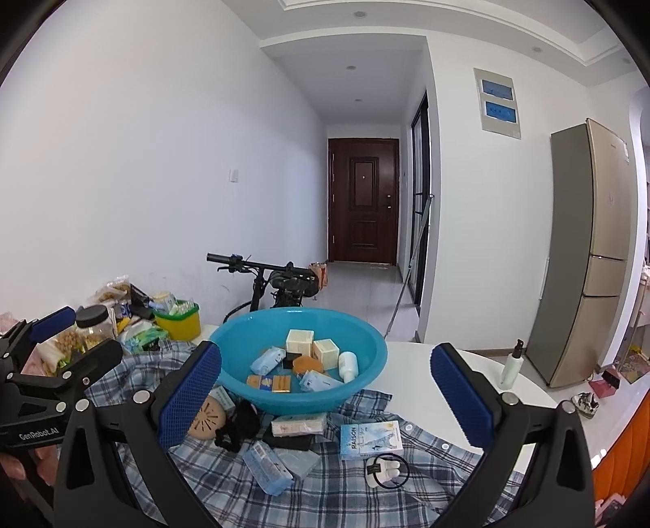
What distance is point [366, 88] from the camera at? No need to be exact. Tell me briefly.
Point [366, 88] sits about 2.3 m away.
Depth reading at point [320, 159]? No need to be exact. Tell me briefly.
Somewhere near 3.5 m.
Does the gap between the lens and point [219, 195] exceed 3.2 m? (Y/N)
N.
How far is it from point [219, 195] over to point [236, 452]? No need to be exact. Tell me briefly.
My estimate is 1.3 m.
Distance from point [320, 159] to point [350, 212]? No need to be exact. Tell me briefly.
I get 1.1 m.
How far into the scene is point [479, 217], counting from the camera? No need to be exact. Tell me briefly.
I'd say 1.4 m.
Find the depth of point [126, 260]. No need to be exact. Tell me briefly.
Maybe 0.7 m.
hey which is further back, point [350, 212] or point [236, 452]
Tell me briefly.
Point [350, 212] sits farther back.
